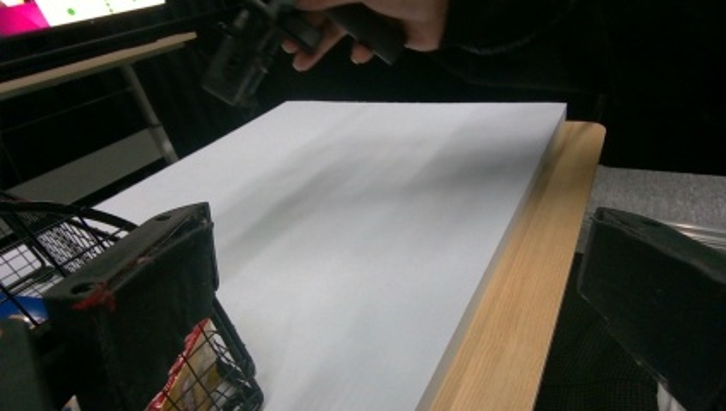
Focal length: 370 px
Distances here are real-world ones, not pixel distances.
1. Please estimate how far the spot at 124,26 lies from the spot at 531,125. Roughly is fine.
185 centimeters
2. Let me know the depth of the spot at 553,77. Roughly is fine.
32 centimeters
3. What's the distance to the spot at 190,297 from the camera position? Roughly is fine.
8 centimeters
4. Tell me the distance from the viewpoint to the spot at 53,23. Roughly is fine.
148 centimeters
